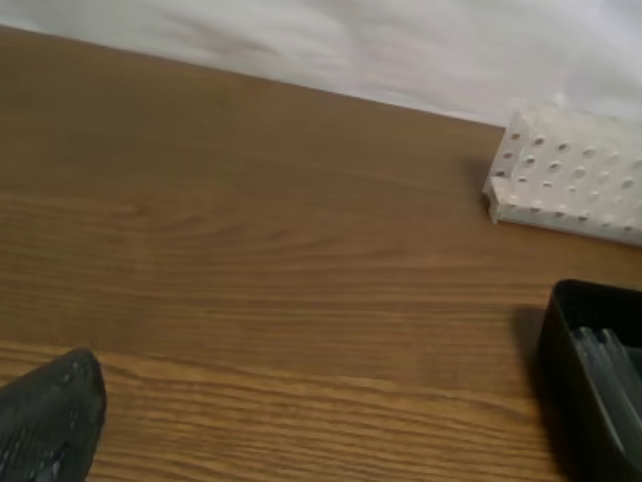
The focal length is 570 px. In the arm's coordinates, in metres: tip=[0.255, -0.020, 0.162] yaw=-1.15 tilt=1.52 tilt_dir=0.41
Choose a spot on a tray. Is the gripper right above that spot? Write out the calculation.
Tray: at (567, 352)
Going straight down, the gripper lands: below the picture
Error right in the picture: about 0.138 m
Error up in the picture: about 0.169 m
Picture right, in the arm's axes = (cos(yaw), sin(yaw)) = (cos(-1.15), sin(-1.15)) = (0.408, -0.913)
Picture up, in the arm's axes = (-sin(yaw), cos(yaw)) = (0.913, 0.408)
Move = error right * picture right + error up * picture up = 0.138 * (0.408, -0.913) + 0.169 * (0.913, 0.408) = (0.211, -0.057) m
Target = tip + move = (0.255, -0.020) + (0.211, -0.057) = (0.466, -0.077) m
Distance to move = sqrt(0.211^2 + (-0.057)^2) = 0.219 m
Lined up (within 0.02 m)? 0.219 >= 0.02, so no
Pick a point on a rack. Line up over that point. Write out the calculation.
Rack: at (600, 175)
Going straight down, the gripper lands: below the picture
Error right in the picture: about 0.210 m
Error up in the picture: about 0.361 m
Picture right, in the arm's axes = (cos(yaw), sin(yaw)) = (cos(-1.15), sin(-1.15)) = (0.408, -0.913)
Picture up, in the arm's axes = (-sin(yaw), cos(yaw)) = (0.913, 0.408)
Move = error right * picture right + error up * picture up = 0.210 * (0.408, -0.913) + 0.361 * (0.913, 0.408) = (0.415, -0.044) m
Target = tip + move = (0.255, -0.020) + (0.415, -0.044) = (0.670, -0.064) m
Distance to move = sqrt(0.415^2 + (-0.044)^2) = 0.417 m
Lined up before the move (within 0.02 m)? 0.417 >= 0.02, so no
